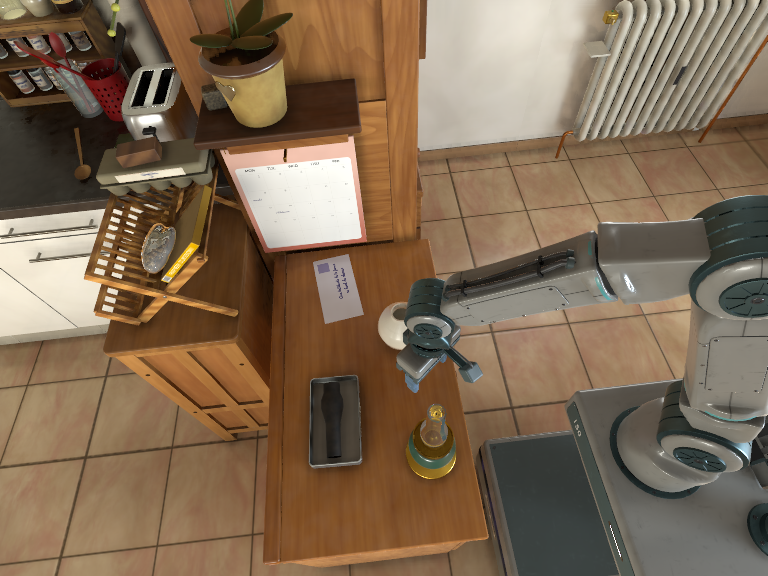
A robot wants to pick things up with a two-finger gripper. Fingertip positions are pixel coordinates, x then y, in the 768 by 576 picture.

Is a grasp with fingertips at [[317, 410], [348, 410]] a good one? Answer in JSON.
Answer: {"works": true}

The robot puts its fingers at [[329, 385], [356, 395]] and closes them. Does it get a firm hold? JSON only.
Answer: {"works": false, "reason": "finger_hits_object"}

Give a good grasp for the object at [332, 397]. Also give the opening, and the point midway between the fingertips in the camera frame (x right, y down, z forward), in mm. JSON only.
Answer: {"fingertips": [[320, 420], [346, 419]], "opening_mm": 61, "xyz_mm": [-120, 314, 1072]}

